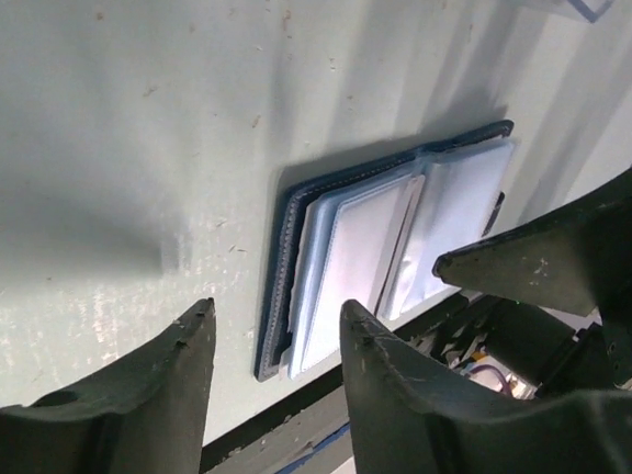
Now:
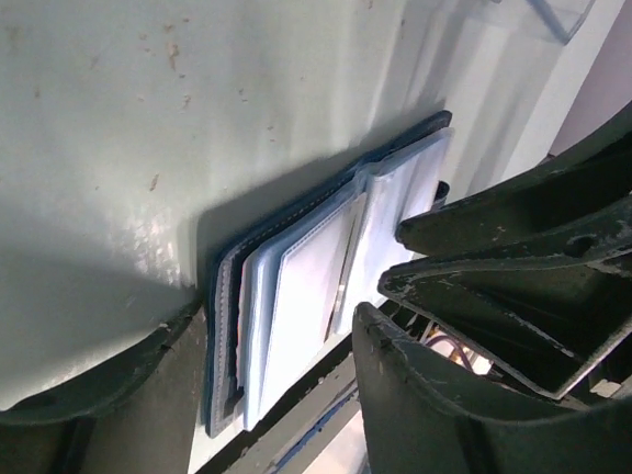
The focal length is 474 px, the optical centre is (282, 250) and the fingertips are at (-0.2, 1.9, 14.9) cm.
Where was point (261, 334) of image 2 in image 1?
[314, 279]
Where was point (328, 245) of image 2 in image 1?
[387, 215]
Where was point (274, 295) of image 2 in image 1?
[329, 242]
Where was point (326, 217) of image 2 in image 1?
[383, 185]
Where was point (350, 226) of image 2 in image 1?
[408, 205]
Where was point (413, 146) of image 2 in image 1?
[474, 146]
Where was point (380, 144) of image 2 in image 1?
[443, 137]
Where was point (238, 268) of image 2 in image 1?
[303, 209]
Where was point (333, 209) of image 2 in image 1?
[390, 180]
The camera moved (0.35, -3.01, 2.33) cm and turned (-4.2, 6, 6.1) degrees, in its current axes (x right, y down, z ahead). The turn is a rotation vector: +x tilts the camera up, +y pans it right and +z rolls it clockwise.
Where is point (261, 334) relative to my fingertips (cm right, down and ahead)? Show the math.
In image 1: (314, 279)
Lens distortion: small
Corrected for the turn = (314, 279) rotated by (4.2, -6, -6.1) degrees = (265, 243)
Shift in y = 243 - 334 = -91 px
Pixels from centre = 243 - 250 = -7 px
Depth = (focal length × move down - pixels from centre × move ahead) / shift = (474 × (-3.01) - (-7) × 2.33) / (-91) = (-1426.74 - (-16.31)) / (-91) = -1410.43 / (-91) = 15.5 cm
Right of the camera = (x - centre x) × depth / focal length = (261 - 282) × 15.5 / 474 = -0.7 cm
Down from the camera = (y - centre y) × depth / focal length = (334 - 250) × 15.5 / 474 = 2.7 cm
Offset = (right, down, depth) - fingertips = (-0.7, 2.7, 15.5) - (-0.2, 1.9, 14.9) = (-0.5, 0.8, 0.6) cm
Would the fingertips close on that exact spot? yes
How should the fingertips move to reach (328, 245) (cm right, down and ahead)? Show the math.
In image 1: (387, 215)
Lens distortion: small
Corrected for the turn = (387, 215) rotated by (4.2, -6, -6.1) degrees = (331, 172)
Shift in y = 172 - 245 = -73 px
Pixels from centre = 172 - 250 = -78 px
Depth = (focal length × move down - pixels from centre × move ahead) / shift = (474 × (-3.01) - (-78) × 2.33) / (-73) = (-1426.74 - (-181.74)) / (-73) = -1245 / (-73) = 17.1 cm
Right of the camera = (x - centre x) × depth / focal length = (328 - 282) × 17.1 / 474 = 1.7 cm
Down from the camera = (y - centre y) × depth / focal length = (245 - 250) × 17.1 / 474 = -0.2 cm
Offset = (right, down, depth) - fingertips = (1.7, -0.2, 17.1) - (-0.2, 1.9, 14.9) = (1.9, -2.1, 2.2) cm
Would the fingertips close on that exact spot? no
